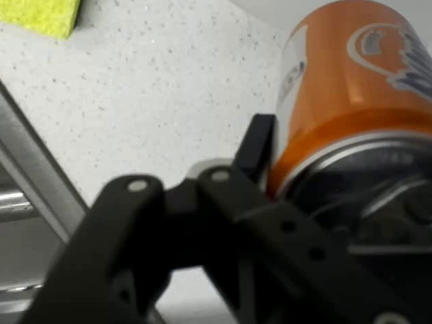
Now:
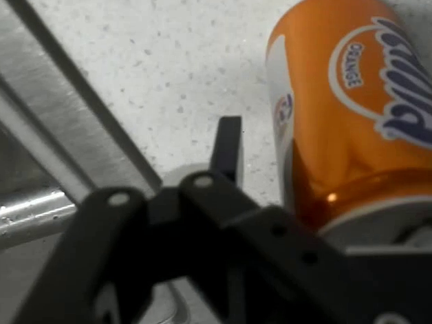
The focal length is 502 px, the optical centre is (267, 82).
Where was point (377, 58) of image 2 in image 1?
moved
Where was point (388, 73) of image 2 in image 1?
moved
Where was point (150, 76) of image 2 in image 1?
[79, 147]
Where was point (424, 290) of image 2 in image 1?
on the gripper
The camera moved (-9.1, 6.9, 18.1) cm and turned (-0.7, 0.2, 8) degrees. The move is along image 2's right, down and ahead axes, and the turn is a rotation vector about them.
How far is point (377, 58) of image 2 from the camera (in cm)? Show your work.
Same point in image 1: it moved, so can't triangulate
Depth: about 15.2 cm
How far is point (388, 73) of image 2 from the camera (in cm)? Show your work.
Same point in image 1: it moved, so can't triangulate
Depth: about 14.6 cm
